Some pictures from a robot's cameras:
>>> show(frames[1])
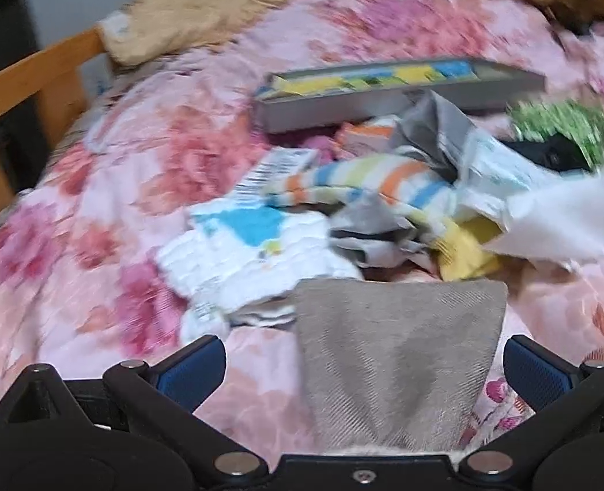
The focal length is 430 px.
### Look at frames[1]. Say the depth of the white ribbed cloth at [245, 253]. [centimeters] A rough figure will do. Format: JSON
{"value_cm": 28}

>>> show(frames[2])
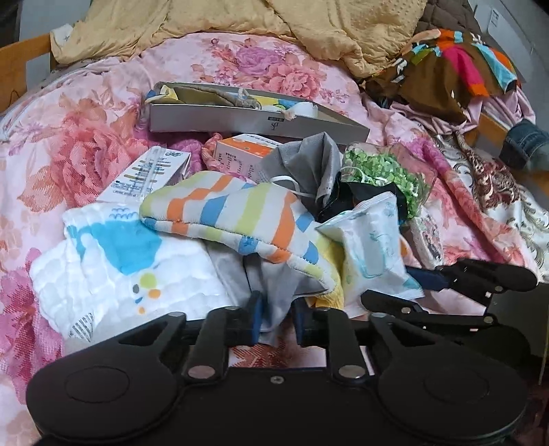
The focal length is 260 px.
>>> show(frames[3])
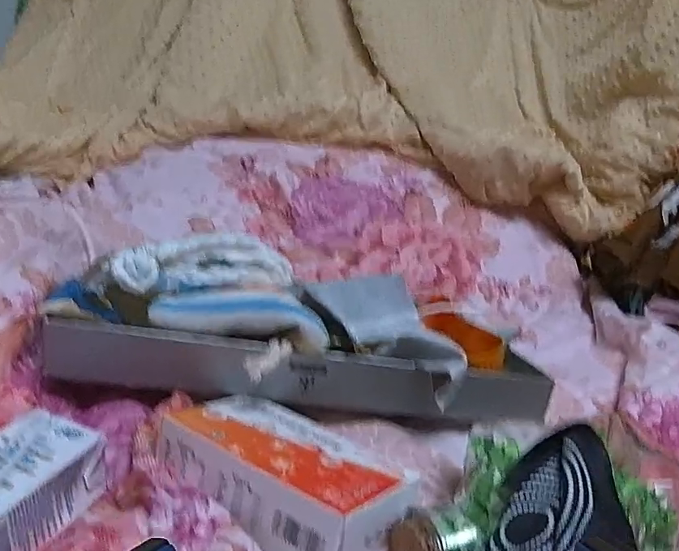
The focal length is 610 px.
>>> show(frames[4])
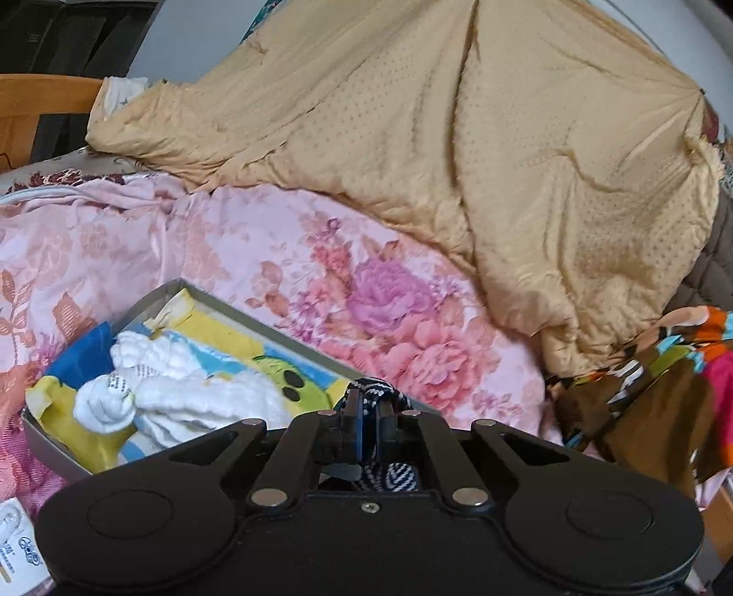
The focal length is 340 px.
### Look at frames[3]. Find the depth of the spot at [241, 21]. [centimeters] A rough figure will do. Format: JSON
{"value_cm": 85}

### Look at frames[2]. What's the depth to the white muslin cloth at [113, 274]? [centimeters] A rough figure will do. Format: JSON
{"value_cm": 12}

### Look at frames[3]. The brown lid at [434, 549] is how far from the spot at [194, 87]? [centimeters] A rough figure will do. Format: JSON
{"value_cm": 70}

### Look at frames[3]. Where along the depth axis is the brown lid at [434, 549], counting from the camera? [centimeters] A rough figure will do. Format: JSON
{"value_cm": 26}

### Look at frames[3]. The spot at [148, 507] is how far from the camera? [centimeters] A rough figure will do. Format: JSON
{"value_cm": 26}

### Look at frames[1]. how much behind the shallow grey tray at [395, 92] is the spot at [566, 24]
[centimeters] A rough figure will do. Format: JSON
{"value_cm": 18}

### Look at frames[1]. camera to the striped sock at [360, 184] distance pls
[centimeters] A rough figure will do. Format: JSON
{"value_cm": 27}

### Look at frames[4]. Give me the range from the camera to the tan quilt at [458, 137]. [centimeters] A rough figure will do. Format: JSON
{"value_cm": 61}

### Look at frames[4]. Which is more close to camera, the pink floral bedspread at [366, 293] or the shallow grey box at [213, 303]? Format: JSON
{"value": "shallow grey box"}

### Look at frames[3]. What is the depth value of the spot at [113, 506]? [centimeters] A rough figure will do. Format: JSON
{"value_cm": 27}

